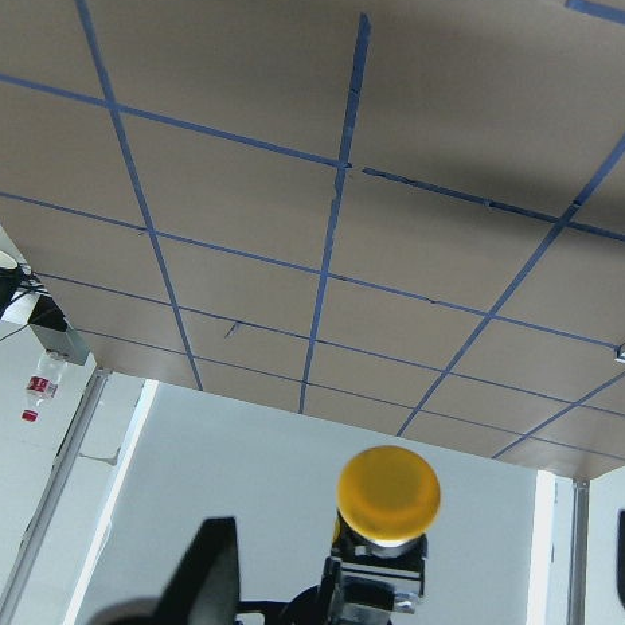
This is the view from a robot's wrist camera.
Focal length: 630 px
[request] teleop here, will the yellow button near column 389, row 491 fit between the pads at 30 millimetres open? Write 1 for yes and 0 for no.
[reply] 0
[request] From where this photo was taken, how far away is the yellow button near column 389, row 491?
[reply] The yellow button near column 389, row 491 appears at a camera distance of 291 millimetres.
